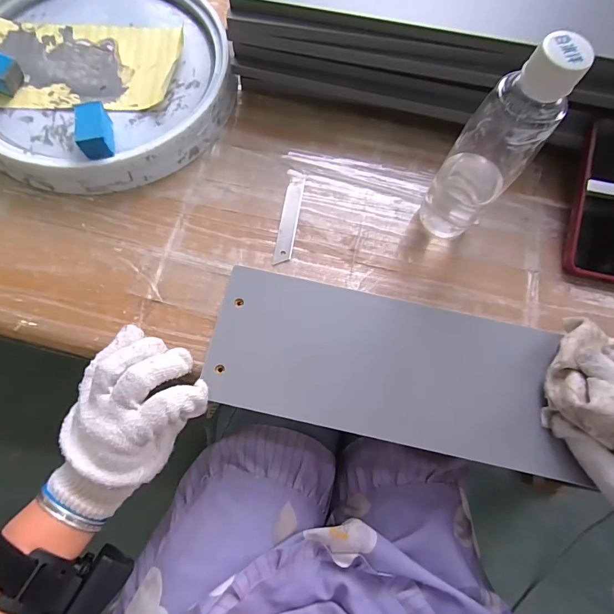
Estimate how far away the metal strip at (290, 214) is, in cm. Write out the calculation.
Endpoints: (297, 174), (280, 263)
Physical size: about 9.6 cm
Size in pixels = sqrt((297 - 280)^2 + (263 - 174)^2) = 91 px
Focal length: about 370 px
Distance = focal length * physical size / size in pixels = 370 * 9.6 / 91 = 39.0 cm
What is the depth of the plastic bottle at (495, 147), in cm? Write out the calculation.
Endpoints: (580, 36), (428, 232)
Physical size: about 20.9 cm
Size in pixels = sqrt((580 - 428)^2 + (232 - 36)^2) = 248 px
Distance = focal length * physical size / size in pixels = 370 * 20.9 / 248 = 31.2 cm
